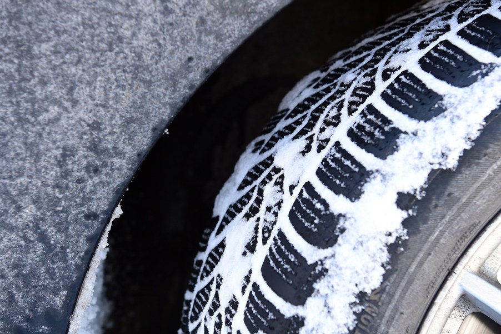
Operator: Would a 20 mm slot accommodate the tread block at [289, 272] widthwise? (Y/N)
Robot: N
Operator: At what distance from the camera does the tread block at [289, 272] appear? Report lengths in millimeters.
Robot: 316 mm
